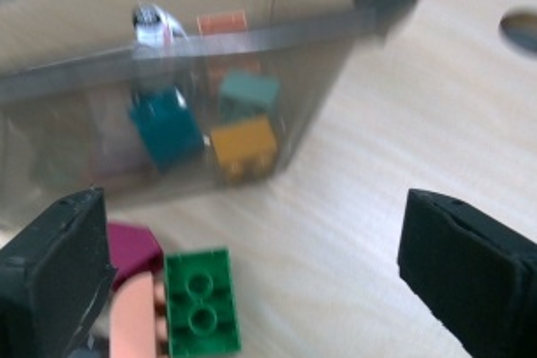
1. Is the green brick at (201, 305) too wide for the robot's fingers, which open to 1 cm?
yes
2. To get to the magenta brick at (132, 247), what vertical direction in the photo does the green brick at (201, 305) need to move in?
up
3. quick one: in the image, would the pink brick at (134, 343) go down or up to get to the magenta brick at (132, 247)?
up
